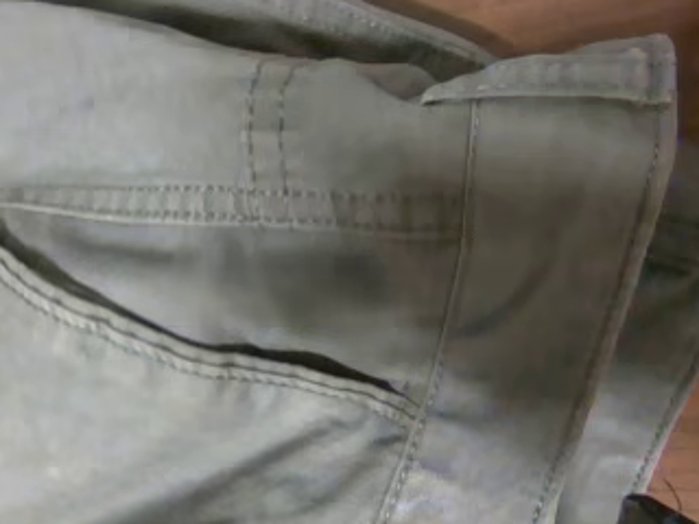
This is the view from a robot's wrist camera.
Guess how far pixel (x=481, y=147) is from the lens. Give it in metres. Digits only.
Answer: 0.220
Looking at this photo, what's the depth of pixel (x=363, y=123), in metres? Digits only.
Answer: 0.232
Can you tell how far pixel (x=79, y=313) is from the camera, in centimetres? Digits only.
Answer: 24.1
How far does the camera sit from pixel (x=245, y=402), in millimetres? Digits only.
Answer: 222
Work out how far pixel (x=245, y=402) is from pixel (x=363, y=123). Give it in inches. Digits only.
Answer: 3.8
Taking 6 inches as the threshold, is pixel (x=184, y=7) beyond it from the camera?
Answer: yep
